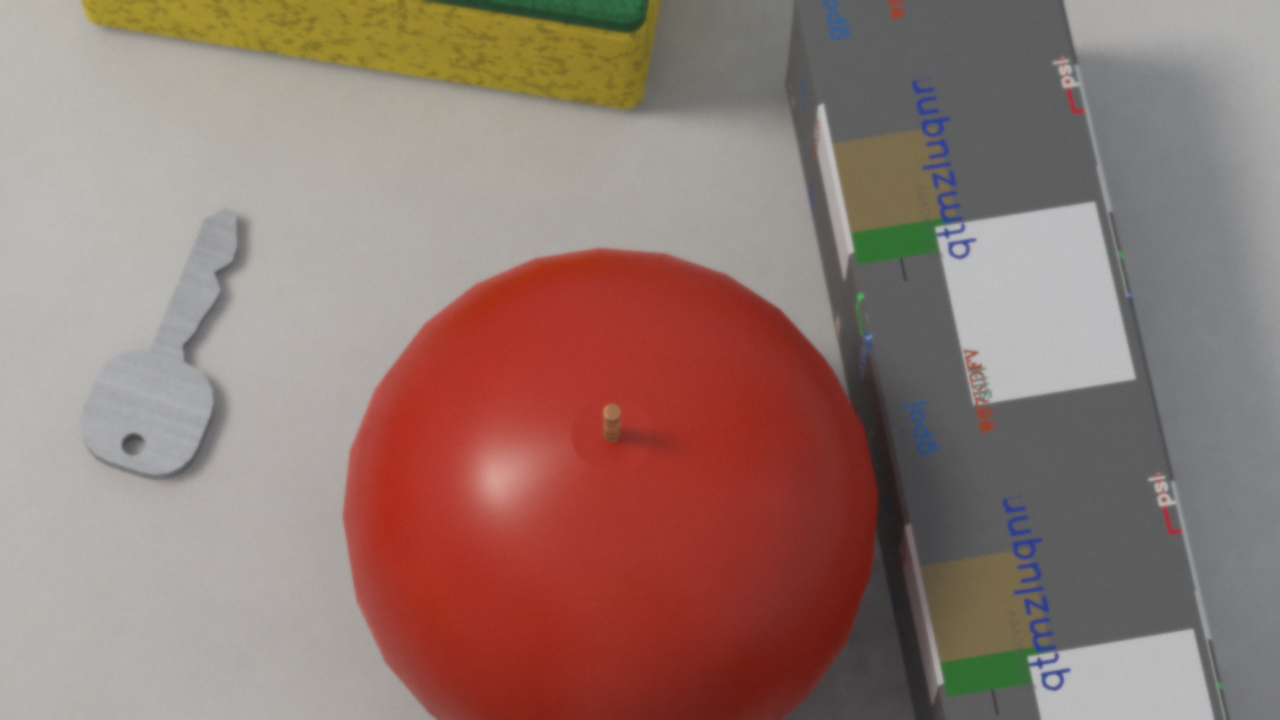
the key near x=161, y=374 distance from lens = 704 millimeters
farther target (the surface at x=332, y=227, the surface at x=655, y=457) = The surface at x=332, y=227
the surface at x=1114, y=191 z-depth = 721 millimeters
